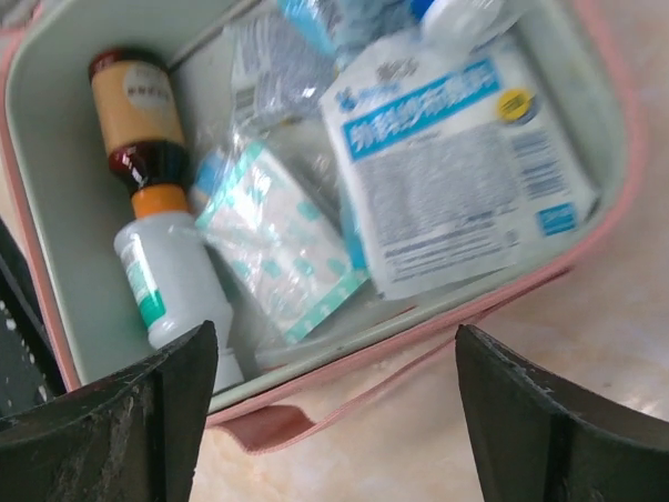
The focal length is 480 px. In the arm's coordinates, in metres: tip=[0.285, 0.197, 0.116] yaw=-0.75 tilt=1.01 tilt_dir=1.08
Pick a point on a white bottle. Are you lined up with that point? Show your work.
White bottle: at (160, 244)
Going straight down, the gripper lands at: (365, 332)
Error right in the image ≈ -0.124 m
Error up in the image ≈ 0.042 m
Image right, in the arm's axes = (cos(yaw), sin(yaw)) = (cos(-0.75), sin(-0.75)) = (0.732, -0.682)
Image up, in the arm's axes = (-sin(yaw), cos(yaw)) = (0.682, 0.732)
Move = error right * image right + error up * image up = -0.124 * (0.732, -0.682) + 0.042 * (0.682, 0.732) = (-0.062, 0.115) m
Goal = tip + move = (0.285, 0.197) + (-0.062, 0.115) = (0.223, 0.312) m
Distance to move = sqrt((-0.062)^2 + 0.115^2) = 0.131 m
Lined up (within 0.02 m)? 0.131 >= 0.02, so no
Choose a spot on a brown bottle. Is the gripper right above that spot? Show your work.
Brown bottle: at (134, 99)
Going straight down, the gripper lands at: (365, 332)
Error right in the image ≈ -0.144 m
Error up in the image ≈ 0.123 m
Image right, in the arm's axes = (cos(yaw), sin(yaw)) = (cos(-0.75), sin(-0.75)) = (0.732, -0.682)
Image up, in the arm's axes = (-sin(yaw), cos(yaw)) = (0.682, 0.732)
Move = error right * image right + error up * image up = -0.144 * (0.732, -0.682) + 0.123 * (0.682, 0.732) = (-0.022, 0.188) m
Goal = tip + move = (0.285, 0.197) + (-0.022, 0.188) = (0.263, 0.385) m
Distance to move = sqrt((-0.022)^2 + 0.188^2) = 0.189 m
Lined up (within 0.02 m)? 0.189 >= 0.02, so no
